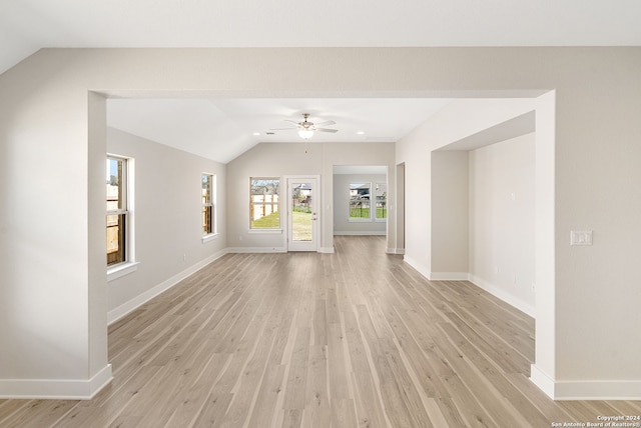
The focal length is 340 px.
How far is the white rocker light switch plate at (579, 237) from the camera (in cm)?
246.3
